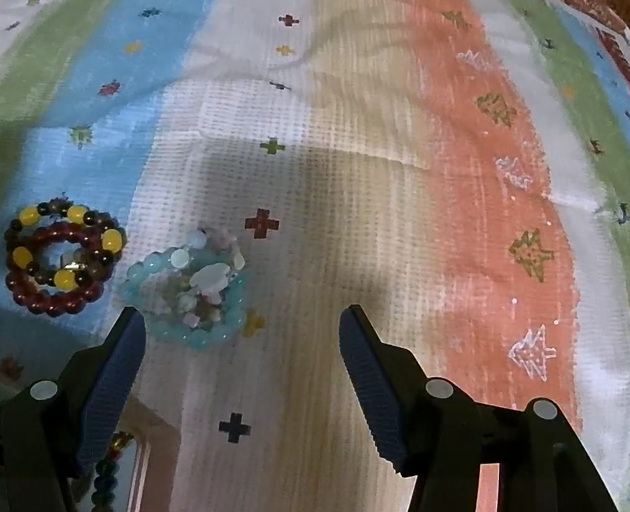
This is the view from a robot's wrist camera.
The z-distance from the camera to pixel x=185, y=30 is 293 millimeters.
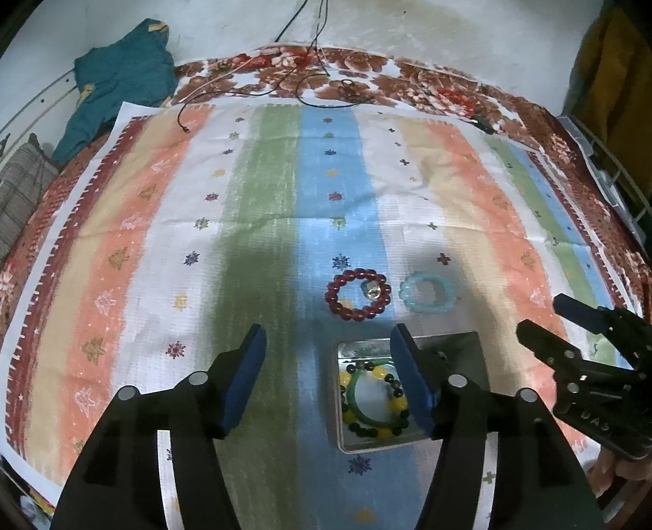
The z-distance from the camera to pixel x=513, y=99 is 700 millimeters.
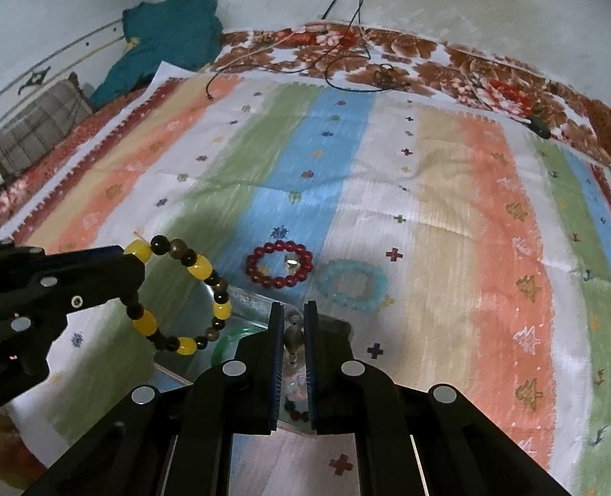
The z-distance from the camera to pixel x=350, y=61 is 700 millimeters.
